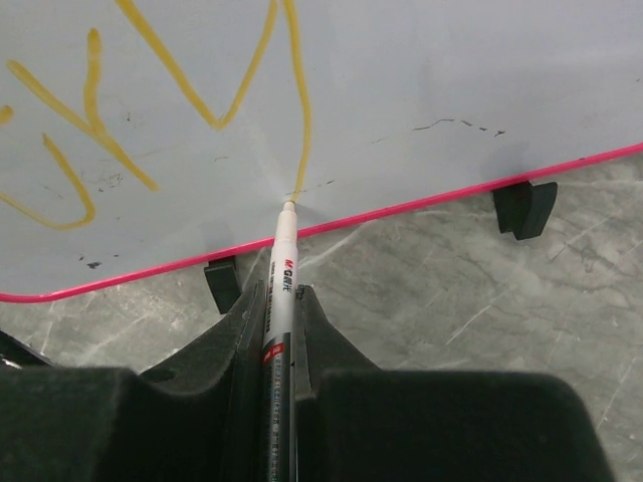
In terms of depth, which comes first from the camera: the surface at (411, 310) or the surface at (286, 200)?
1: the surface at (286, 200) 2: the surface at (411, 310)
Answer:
1
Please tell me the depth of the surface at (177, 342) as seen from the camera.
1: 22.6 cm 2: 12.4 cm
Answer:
1
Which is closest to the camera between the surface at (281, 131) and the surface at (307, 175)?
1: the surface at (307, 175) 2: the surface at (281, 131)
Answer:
2
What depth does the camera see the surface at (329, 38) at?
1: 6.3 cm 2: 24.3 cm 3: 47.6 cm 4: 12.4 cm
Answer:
4
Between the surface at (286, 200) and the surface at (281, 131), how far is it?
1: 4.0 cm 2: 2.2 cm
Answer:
1
